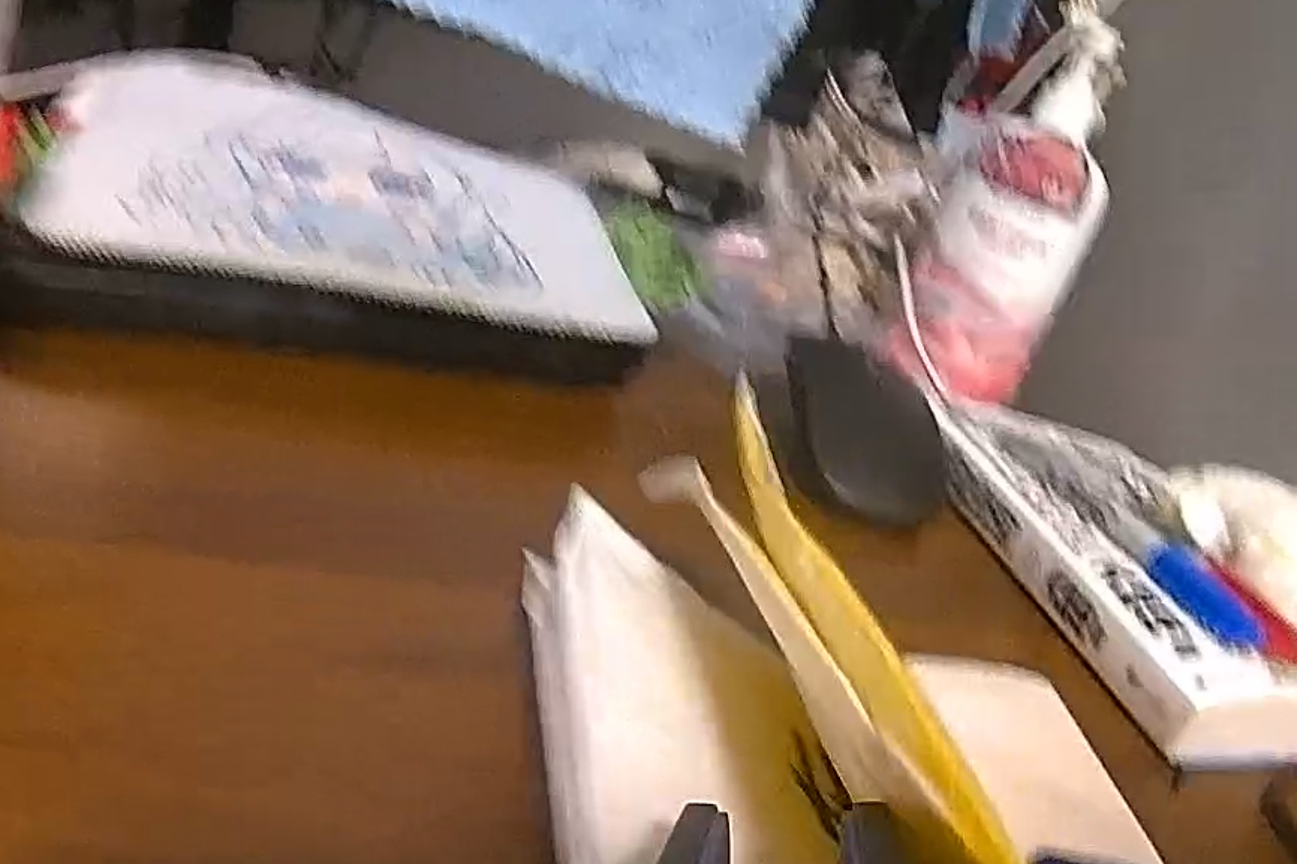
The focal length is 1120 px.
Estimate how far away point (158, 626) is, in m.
0.206
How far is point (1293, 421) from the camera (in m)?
0.452
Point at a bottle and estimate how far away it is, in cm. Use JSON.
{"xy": [1025, 198], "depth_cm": 46.7}
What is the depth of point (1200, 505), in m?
0.371
